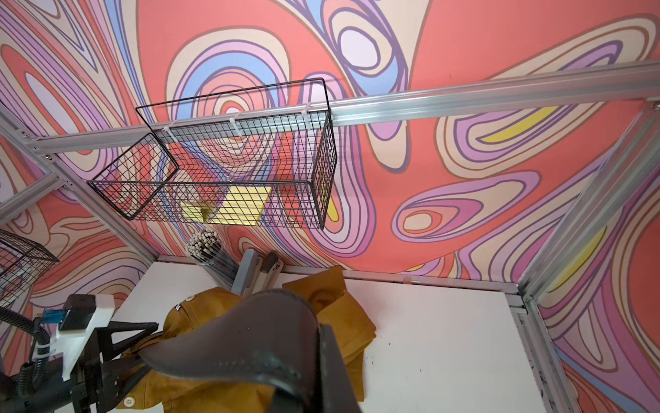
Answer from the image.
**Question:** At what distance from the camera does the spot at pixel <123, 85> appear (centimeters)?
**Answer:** ~46.9 centimeters

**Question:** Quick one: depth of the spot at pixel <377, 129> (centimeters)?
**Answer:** ~41.6 centimeters

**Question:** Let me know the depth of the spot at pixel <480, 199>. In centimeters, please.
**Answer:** ~46.2 centimeters

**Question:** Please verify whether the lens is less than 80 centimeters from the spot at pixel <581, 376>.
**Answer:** yep

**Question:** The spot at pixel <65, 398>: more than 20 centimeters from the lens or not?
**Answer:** yep

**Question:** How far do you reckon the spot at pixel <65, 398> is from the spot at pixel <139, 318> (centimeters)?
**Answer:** ~48.2 centimeters

